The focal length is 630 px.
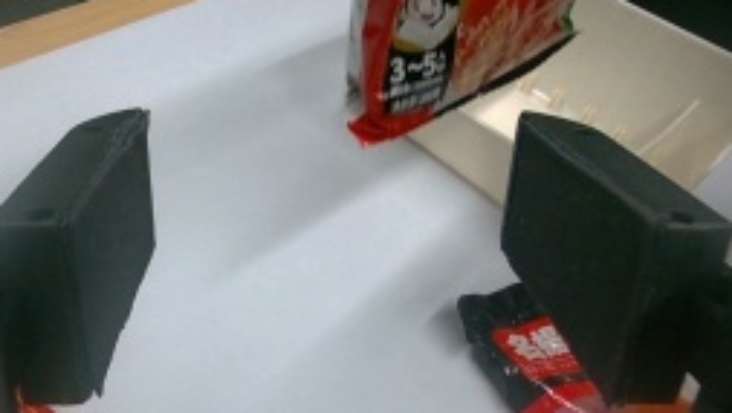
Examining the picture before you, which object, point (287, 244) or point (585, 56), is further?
point (585, 56)

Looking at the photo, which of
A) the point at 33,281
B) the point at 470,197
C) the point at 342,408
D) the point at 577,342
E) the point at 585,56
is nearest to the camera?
the point at 33,281

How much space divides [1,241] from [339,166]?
1.085ft

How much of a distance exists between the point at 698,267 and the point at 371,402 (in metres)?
0.226

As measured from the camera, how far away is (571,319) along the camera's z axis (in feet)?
0.314

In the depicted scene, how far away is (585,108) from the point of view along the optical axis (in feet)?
1.531

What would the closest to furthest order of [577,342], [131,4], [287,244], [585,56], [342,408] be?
[577,342] < [342,408] < [287,244] < [585,56] < [131,4]

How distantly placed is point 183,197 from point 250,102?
0.102m

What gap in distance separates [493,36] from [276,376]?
18.8 cm

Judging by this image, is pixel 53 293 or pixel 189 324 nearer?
pixel 53 293

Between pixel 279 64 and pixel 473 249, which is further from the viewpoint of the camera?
pixel 279 64

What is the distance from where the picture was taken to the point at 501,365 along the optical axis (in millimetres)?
304

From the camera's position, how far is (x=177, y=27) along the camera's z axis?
1.540ft

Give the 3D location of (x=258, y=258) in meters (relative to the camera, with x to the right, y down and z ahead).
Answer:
(-0.057, 0.027, 0.329)

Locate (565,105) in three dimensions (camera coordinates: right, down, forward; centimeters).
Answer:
(14.4, -7.4, 47.6)

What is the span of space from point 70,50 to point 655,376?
43.4 centimetres

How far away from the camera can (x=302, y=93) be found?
17.34 inches

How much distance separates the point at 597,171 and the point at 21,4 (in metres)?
1.860

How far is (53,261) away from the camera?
6.8 centimetres

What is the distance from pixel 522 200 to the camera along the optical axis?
0.352ft

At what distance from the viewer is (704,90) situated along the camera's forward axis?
1.359 feet

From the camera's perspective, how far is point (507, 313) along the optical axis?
32.7cm

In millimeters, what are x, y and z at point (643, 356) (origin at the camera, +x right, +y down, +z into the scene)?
(35, 19, 85)
